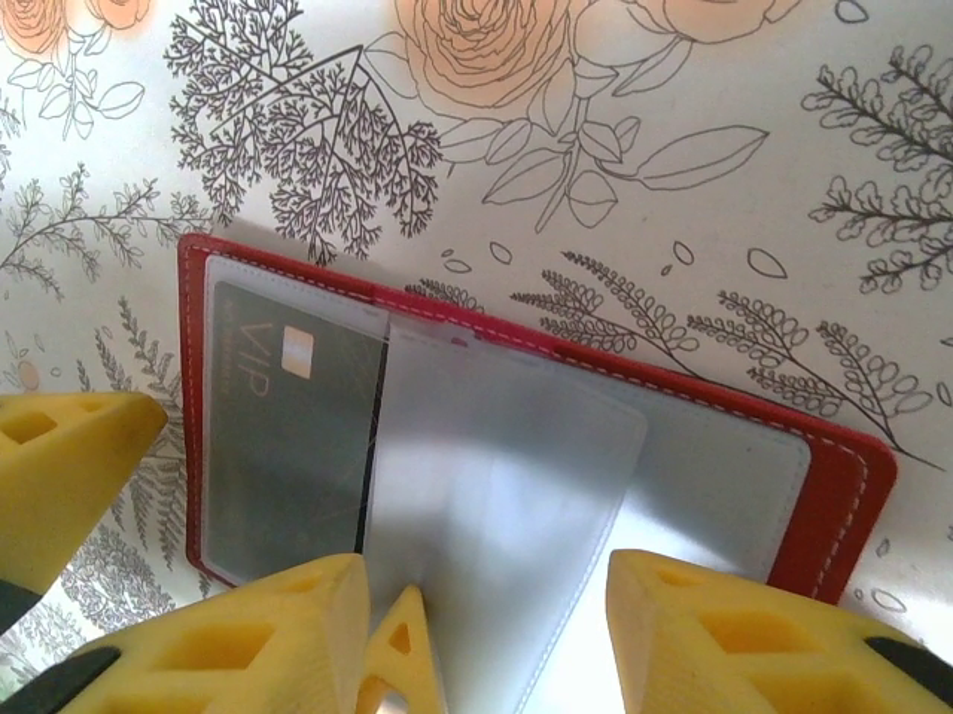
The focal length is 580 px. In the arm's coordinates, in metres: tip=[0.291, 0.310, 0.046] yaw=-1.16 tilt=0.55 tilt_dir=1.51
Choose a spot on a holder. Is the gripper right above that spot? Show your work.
Holder: at (849, 493)
Spot straight below the gripper: (553, 507)
Error right in the image ≈ 0.050 m
Error up in the image ≈ 0.011 m
Image right, in the arm's axes = (cos(yaw), sin(yaw)) = (cos(-1.16), sin(-1.16)) = (0.399, -0.917)
Image up, in the arm's axes = (-sin(yaw), cos(yaw)) = (0.917, 0.399)
Move = error right × image right + error up × image up = 0.050 × (0.399, -0.917) + 0.011 × (0.917, 0.399) = (0.030, -0.041) m
New position = tip + move = (0.291, 0.310) + (0.030, -0.041) = (0.321, 0.269) m
Length of the move = √(0.030² + (-0.041)²) = 0.051 m
Lined up (within 0.02 m)? 0.051 ≥ 0.02, so no
